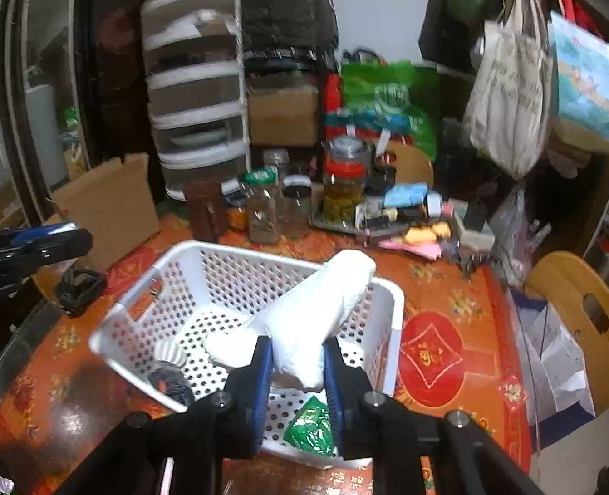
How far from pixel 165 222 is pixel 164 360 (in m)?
0.46

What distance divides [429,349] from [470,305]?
14.2 cm

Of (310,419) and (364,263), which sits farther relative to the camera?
(310,419)

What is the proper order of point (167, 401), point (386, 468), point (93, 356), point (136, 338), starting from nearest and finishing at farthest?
point (386, 468) → point (167, 401) → point (136, 338) → point (93, 356)

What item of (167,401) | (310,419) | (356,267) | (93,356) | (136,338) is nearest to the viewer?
(356,267)

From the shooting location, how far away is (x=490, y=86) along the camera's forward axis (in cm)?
49.8

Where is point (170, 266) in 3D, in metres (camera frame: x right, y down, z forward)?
(-0.180, 0.023, 0.345)

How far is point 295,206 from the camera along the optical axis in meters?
0.55

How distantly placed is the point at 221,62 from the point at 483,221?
0.68 m

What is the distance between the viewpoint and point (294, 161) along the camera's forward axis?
102.2 cm

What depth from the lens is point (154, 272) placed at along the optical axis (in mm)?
318

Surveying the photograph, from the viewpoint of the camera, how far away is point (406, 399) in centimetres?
30.0

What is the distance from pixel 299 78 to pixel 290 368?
0.94m

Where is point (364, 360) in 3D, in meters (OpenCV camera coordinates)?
(0.080, 0.148, 0.342)

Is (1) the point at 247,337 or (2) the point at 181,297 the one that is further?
(2) the point at 181,297

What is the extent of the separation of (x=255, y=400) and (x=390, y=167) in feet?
2.30

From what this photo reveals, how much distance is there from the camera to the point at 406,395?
30.5cm

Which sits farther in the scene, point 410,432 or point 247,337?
point 247,337

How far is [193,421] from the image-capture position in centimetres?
6.0

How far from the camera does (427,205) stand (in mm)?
600

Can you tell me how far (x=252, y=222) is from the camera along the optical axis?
0.56 m

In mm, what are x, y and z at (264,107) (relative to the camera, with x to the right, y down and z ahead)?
(-138, -502, 901)

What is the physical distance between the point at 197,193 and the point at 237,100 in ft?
0.78
